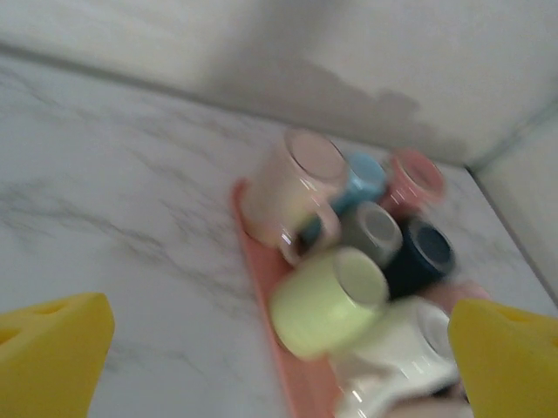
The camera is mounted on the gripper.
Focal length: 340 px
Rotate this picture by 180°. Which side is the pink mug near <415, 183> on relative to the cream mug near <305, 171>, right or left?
left

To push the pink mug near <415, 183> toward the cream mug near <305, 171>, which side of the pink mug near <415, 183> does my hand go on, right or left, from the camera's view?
right

